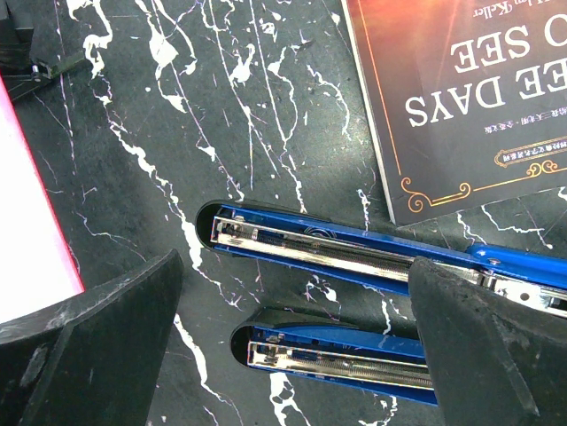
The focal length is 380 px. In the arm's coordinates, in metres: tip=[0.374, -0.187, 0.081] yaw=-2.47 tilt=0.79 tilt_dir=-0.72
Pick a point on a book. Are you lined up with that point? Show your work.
Book: at (523, 89)
Spot straight below the gripper: (307, 245)
Error right in the image ≈ 0.098 m
Error up in the image ≈ 0.073 m
Image right, in the arm's axes = (cos(yaw), sin(yaw)) = (cos(-2.47), sin(-2.47)) = (-0.783, -0.622)
Image up, in the arm's axes = (-sin(yaw), cos(yaw)) = (0.622, -0.783)
Move = error right · image right + error up · image up = 0.098 · (-0.783, -0.622) + 0.073 · (0.622, -0.783) = (-0.031, -0.118) m
Target = tip + move = (0.374, -0.187) + (-0.031, -0.118) = (0.343, -0.305) m
Distance to move = √((-0.031)² + (-0.118)²) = 0.122 m
Lined up (within 0.02 m)? 0.122 ≥ 0.02, so no
